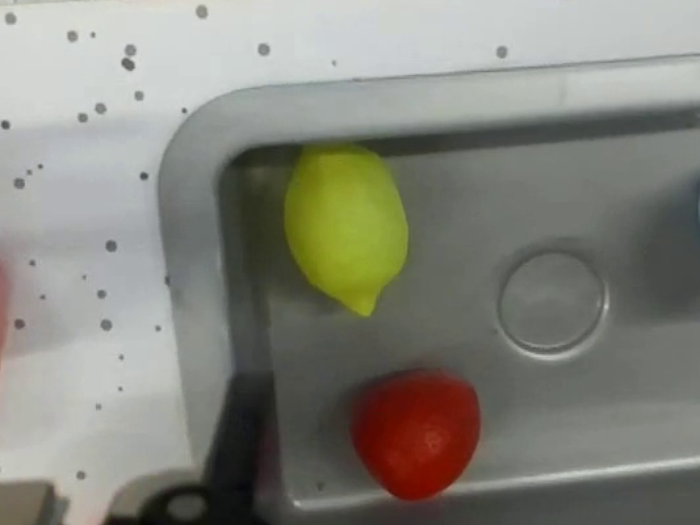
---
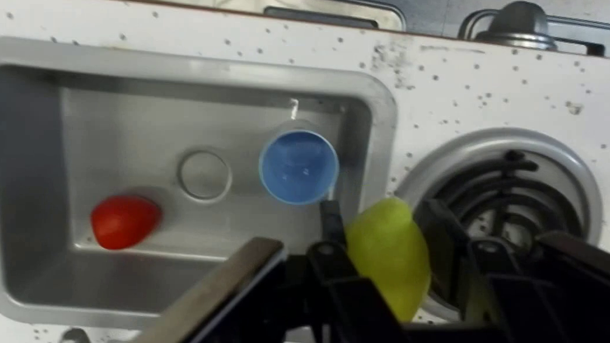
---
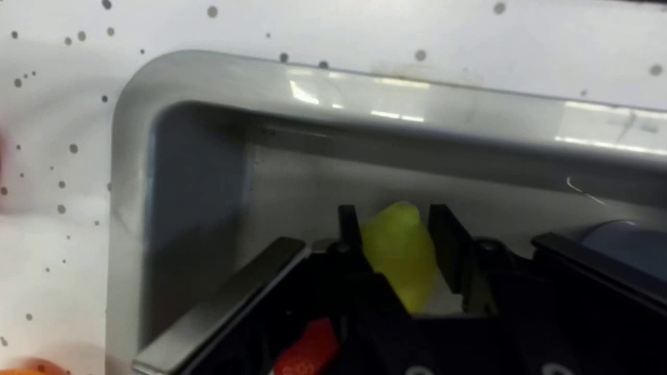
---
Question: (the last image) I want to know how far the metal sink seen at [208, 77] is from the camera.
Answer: 11.7 centimeters.

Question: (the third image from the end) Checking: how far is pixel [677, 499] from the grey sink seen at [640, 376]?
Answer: 4.6 centimeters.

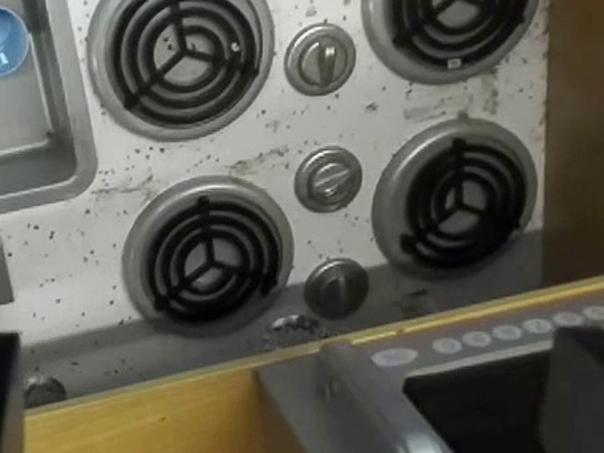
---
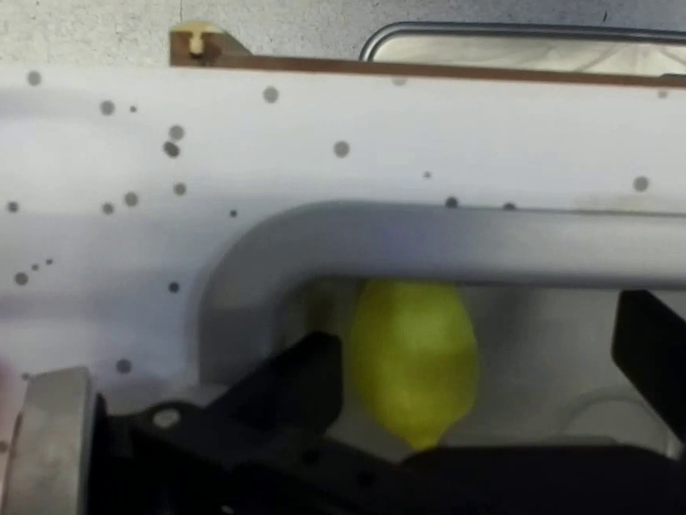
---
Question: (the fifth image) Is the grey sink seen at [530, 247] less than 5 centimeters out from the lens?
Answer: No.

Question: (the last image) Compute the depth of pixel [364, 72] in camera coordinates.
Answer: 11.7 centimeters.

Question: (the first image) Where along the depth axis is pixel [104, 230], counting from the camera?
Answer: 26.0 centimeters.

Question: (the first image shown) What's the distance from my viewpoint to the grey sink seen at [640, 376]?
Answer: 34.9 centimeters.

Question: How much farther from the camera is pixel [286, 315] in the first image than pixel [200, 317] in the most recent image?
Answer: 20.2 centimeters.

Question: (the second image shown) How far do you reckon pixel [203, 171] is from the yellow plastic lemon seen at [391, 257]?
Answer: 21.5 centimeters.

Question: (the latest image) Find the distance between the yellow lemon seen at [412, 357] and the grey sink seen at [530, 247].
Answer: 4.1 centimeters.

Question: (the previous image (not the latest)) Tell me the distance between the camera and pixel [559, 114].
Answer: 77.5 centimeters.

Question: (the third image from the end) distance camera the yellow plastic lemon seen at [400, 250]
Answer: 14.8 centimeters.

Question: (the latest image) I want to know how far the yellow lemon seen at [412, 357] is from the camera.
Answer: 14.1 centimeters.

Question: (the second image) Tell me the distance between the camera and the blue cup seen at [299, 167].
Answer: 26.7 centimeters.

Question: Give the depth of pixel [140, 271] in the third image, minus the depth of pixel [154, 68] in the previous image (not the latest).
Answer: -53.0 centimeters.

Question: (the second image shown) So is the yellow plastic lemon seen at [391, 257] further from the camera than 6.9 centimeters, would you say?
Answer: Yes.

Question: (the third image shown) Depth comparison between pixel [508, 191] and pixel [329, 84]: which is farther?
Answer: Pixel [508, 191].

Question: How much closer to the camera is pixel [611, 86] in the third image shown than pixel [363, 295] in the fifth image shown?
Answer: 5.0 centimeters.

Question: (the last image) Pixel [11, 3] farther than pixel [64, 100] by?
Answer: 52.3 centimeters.

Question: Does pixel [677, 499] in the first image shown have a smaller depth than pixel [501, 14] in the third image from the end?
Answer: No.

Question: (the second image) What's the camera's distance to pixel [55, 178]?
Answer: 31.7 centimeters.

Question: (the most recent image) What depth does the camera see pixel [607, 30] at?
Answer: 23.5 centimeters.

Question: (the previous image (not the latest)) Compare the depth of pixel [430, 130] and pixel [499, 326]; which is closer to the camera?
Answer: Pixel [499, 326].

